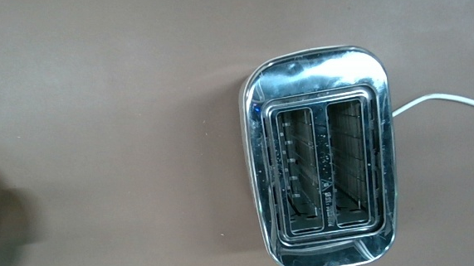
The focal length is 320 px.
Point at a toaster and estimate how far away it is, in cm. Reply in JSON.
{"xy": [322, 182], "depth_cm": 35.5}
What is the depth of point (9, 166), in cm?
54.8
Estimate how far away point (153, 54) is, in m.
0.500
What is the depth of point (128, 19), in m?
0.491
